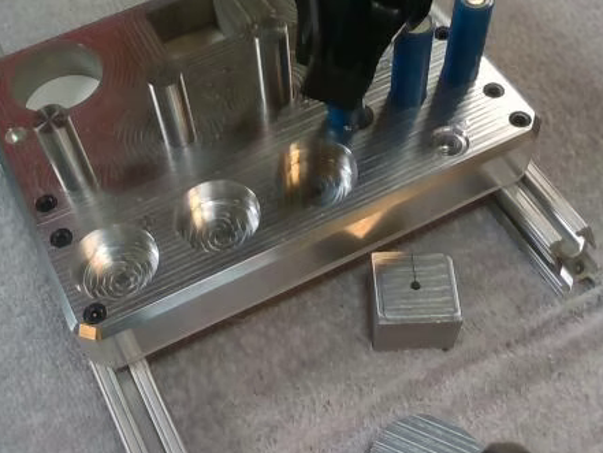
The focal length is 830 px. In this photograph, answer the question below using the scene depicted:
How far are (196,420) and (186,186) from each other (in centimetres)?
11.3

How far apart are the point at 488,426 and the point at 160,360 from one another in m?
0.162

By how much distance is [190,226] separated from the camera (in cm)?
39.4

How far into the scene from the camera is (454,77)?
428mm

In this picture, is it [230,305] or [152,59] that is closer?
[230,305]

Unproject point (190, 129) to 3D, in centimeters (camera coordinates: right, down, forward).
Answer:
(-5.5, -4.8, 41.1)

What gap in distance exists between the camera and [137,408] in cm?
37.7

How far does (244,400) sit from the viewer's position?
40.0 cm

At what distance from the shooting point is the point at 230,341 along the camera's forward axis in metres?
0.418

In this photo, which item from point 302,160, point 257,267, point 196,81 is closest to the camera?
point 257,267

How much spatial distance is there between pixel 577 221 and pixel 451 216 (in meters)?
0.064

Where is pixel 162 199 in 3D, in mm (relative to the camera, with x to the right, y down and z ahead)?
(-67, -13, 398)

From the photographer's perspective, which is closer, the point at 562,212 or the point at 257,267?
the point at 257,267

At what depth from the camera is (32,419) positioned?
0.399 metres

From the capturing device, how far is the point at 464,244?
0.445 metres

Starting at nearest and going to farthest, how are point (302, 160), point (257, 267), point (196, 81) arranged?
point (257, 267) < point (302, 160) < point (196, 81)

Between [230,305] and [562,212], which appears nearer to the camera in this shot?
[230,305]

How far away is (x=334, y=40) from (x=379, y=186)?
0.126 m

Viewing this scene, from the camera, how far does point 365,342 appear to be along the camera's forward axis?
41.5 centimetres

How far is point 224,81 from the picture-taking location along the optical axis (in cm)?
43.8

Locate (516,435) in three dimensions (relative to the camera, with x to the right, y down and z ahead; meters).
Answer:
(0.099, 0.097, 0.386)

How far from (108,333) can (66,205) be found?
0.072 m

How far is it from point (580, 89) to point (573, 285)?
0.136 m
